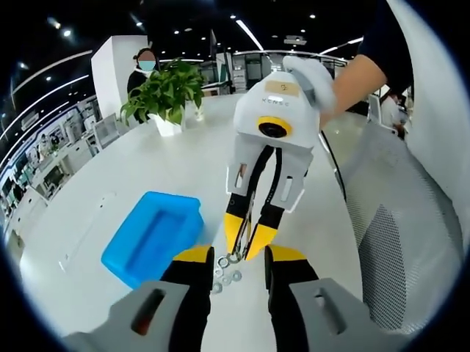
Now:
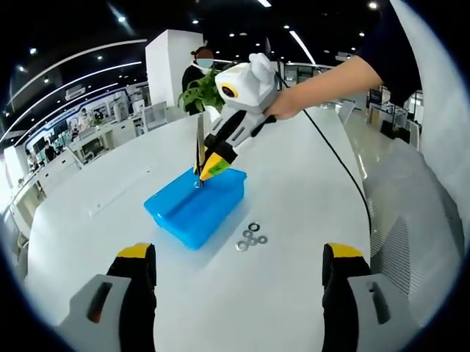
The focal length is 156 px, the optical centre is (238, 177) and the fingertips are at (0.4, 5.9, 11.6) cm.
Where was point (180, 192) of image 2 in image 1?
[135, 232]
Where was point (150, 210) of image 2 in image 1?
[109, 263]
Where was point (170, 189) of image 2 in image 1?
[125, 230]
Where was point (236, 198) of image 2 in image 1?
[194, 232]
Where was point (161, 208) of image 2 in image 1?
[119, 257]
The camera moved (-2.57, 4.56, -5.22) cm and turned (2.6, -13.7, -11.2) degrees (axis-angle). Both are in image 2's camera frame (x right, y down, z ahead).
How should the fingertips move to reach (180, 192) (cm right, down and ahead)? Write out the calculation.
In image 1: (135, 232)
Lens distortion: too large to triangulate
Estimated depth ≈ 30.4 cm
Right of the camera ≈ -11.9 cm
Down from the camera ≈ 3.2 cm
Offset = (right, down, depth) - fingertips = (-11.9, 3.2, 30.4) - (0.4, 5.9, 11.6) = (-12.3, -2.7, 18.8) cm
If I closed now, would that point be between the fingertips? no
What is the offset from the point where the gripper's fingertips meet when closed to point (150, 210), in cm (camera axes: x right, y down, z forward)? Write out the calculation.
In image 1: (109, 263)
Lens distortion: too large to triangulate
Estimated depth ≈ 22.5 cm
Right of the camera ≈ -14.5 cm
Down from the camera ≈ 5.5 cm
Offset = (right, down, depth) - fingertips = (-14.5, 5.5, 22.5) - (0.4, 5.9, 11.6) = (-14.9, -0.4, 10.9) cm
If I closed now, would that point be between the fingertips? no
